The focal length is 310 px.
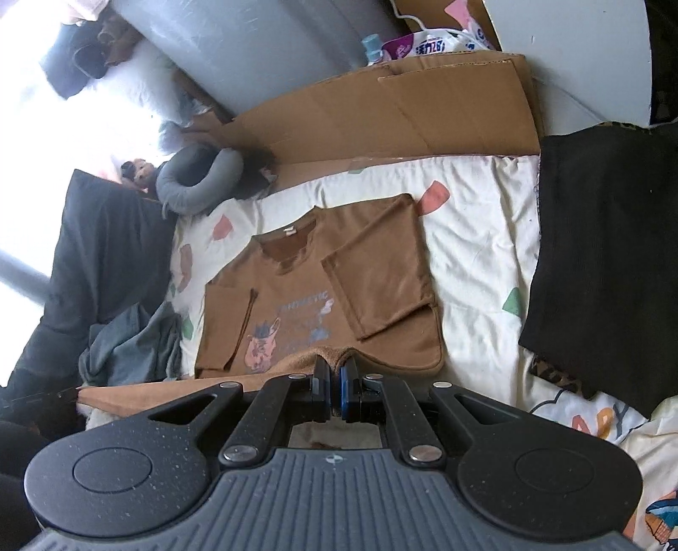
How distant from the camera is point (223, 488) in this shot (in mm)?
45

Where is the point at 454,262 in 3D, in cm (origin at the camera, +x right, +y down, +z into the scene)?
(17.6, -3.8, 44.4)

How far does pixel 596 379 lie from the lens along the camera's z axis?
0.241 meters

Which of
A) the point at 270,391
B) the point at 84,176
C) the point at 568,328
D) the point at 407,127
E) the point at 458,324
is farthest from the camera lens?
the point at 84,176

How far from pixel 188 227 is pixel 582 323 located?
1.002 meters

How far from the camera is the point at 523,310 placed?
0.348 m

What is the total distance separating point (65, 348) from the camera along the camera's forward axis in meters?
0.708

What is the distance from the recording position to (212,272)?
0.805 m

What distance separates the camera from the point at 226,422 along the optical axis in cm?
7.3

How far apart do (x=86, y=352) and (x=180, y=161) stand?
2.208 ft

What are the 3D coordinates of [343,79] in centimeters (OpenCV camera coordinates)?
(1.7, -38.9, 50.0)

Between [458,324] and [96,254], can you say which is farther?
[96,254]

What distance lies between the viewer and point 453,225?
1.554 feet

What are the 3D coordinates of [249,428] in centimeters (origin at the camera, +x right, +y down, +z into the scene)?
(-1.9, 3.2, 6.5)

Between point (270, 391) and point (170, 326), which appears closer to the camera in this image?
point (270, 391)

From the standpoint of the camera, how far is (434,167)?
21.28 inches

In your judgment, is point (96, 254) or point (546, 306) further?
point (96, 254)

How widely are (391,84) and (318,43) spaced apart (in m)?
0.215

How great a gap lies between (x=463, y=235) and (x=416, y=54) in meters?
0.330

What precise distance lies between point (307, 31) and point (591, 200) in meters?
0.568

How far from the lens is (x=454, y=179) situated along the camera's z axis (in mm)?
502

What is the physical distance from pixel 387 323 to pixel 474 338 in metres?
0.130

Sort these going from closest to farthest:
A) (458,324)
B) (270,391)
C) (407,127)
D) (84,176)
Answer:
(270,391) < (458,324) < (407,127) < (84,176)
